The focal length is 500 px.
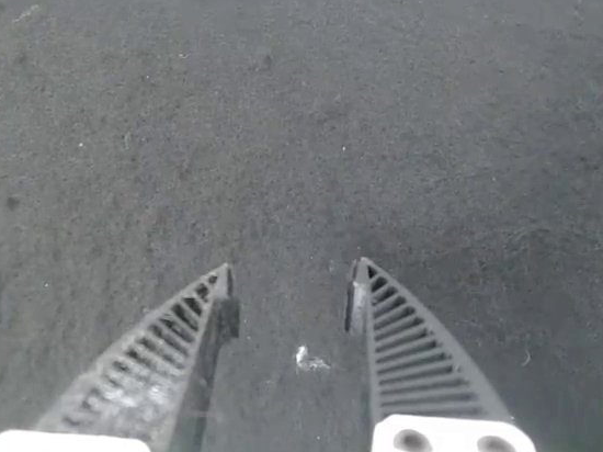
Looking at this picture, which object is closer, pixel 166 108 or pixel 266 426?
pixel 266 426

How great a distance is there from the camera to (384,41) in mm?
233

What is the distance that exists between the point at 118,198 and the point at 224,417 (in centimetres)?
10.5

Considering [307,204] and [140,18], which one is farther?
[140,18]

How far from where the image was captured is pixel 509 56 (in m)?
0.221

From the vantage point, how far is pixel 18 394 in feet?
0.626

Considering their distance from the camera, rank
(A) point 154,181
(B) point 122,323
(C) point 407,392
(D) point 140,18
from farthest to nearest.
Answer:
(D) point 140,18 > (A) point 154,181 > (B) point 122,323 > (C) point 407,392

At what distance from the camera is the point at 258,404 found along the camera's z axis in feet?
0.589

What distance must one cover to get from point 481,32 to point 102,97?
181 mm

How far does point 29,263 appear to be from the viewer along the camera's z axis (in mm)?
212

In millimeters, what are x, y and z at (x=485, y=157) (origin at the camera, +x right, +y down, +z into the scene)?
(74, -28, 205)

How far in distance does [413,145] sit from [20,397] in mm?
186

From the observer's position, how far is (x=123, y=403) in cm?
8.4

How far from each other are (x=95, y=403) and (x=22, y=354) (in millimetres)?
138

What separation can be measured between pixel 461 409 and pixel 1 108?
0.840 feet

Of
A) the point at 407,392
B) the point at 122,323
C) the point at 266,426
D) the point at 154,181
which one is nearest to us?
the point at 407,392

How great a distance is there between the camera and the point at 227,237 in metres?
0.205

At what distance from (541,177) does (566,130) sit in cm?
2.4

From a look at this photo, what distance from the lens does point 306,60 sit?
0.235 meters

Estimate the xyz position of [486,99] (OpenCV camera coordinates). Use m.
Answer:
(0.078, -0.054, 0.214)

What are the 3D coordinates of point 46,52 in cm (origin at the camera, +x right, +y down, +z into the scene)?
(-13.5, -9.2, 25.8)

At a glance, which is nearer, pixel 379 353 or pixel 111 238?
pixel 379 353

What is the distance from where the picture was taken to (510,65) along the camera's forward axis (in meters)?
0.219
